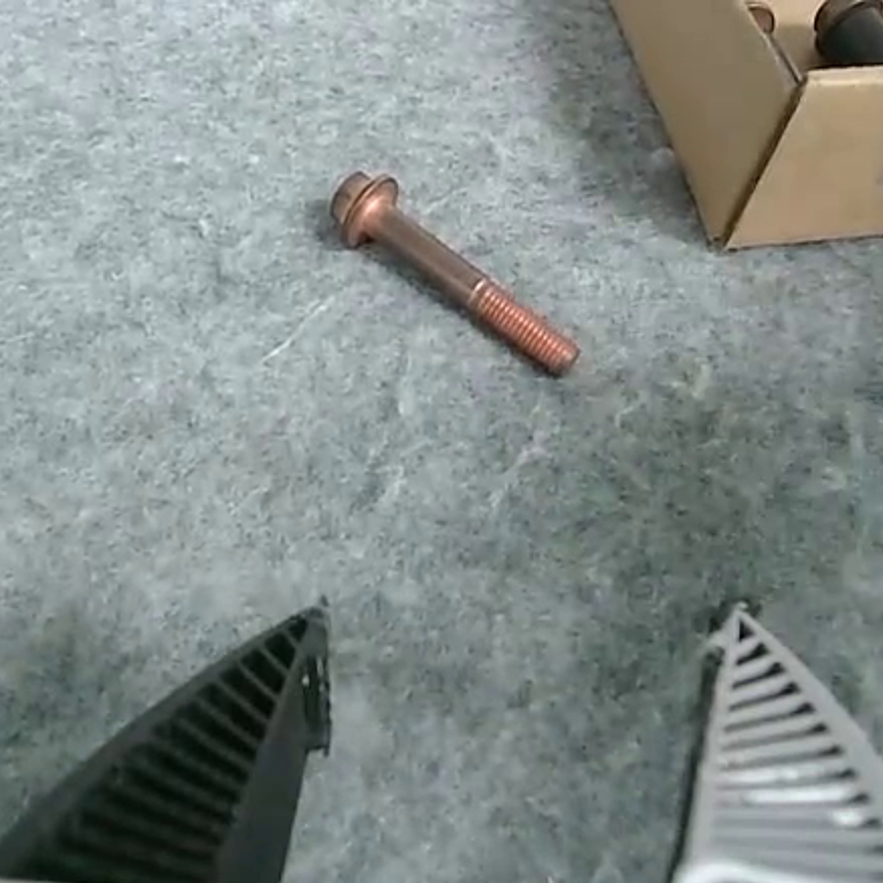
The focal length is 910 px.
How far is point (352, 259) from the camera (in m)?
0.244
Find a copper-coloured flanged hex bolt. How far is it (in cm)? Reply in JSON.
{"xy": [366, 213], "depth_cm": 23.8}
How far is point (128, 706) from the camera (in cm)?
18.3
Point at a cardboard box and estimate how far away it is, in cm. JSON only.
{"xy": [837, 152], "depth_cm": 22.1}
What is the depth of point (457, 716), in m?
0.183
